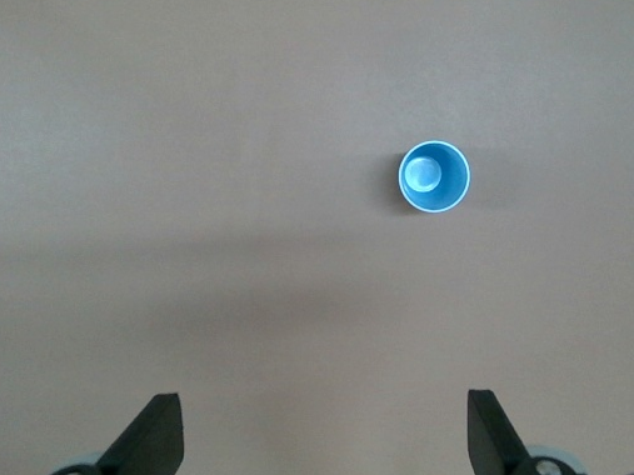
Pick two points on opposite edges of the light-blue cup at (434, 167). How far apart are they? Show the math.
True size: about 8.4 cm
Endpoints: (434, 140), (434, 211)
Size in the image = 211 - 140 = 71 px
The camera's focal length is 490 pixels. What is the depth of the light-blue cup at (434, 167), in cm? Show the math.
Depth = focal length * true size / size in the image = 490 * 8.4 / 71 = 58.0 cm
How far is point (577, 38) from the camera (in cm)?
61.2
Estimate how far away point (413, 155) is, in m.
0.598
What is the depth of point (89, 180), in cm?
65.0
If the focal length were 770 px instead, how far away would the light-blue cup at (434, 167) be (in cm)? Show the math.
Depth = focal length * true size / size in the image = 770 * 8.4 / 71 = 91.1 cm
